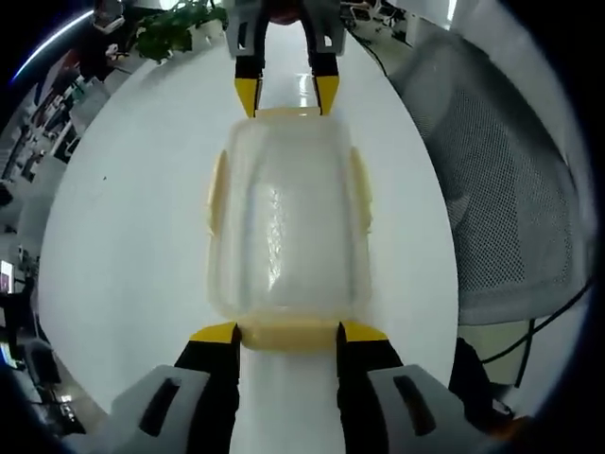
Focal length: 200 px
Give me the depth of pixel (216, 155). No need to be exact.
24 cm
From the camera, how far is pixel (237, 115)? No need to be exact.
27 cm
Which one is less deep in the scene, pixel (189, 166) or pixel (442, 315)?
pixel (442, 315)
What is the Euclidean distance between pixel (442, 315) and pixel (440, 234)? No need to be exact.
9 cm
What distance is pixel (181, 274) from the camera at? No need to be exact.
19 cm
